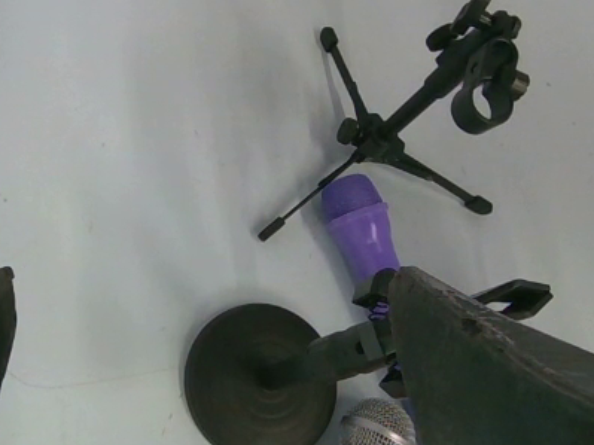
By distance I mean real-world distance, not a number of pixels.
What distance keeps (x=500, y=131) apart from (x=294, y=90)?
0.21 m

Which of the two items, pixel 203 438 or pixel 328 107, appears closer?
pixel 203 438

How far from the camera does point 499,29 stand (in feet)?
1.27

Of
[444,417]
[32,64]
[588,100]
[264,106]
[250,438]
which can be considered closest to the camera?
[444,417]

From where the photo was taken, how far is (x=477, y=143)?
2.015ft

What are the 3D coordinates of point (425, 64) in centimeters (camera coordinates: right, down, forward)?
(11.9, -15.0, 62.4)

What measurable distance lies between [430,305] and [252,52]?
1.520 feet

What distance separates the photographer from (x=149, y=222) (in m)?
0.47

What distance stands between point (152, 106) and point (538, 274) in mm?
361

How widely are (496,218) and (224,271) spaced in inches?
10.20

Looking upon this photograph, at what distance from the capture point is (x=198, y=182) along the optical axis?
495 mm

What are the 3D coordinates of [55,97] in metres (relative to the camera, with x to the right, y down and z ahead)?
(-0.187, -0.097, 0.472)

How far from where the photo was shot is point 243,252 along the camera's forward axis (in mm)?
490

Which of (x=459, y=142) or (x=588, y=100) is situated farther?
(x=588, y=100)

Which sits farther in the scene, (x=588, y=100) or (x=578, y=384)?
(x=588, y=100)

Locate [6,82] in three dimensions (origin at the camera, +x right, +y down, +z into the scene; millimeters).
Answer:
(-222, -107, 461)

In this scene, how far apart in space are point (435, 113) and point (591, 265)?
194 mm

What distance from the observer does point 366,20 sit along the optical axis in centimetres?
61.7

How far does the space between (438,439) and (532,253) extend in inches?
19.82

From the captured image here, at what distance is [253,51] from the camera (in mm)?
556

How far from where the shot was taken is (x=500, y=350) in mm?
99

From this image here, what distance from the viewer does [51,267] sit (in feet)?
1.41

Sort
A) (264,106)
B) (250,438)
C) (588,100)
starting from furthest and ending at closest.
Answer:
(588,100) → (264,106) → (250,438)
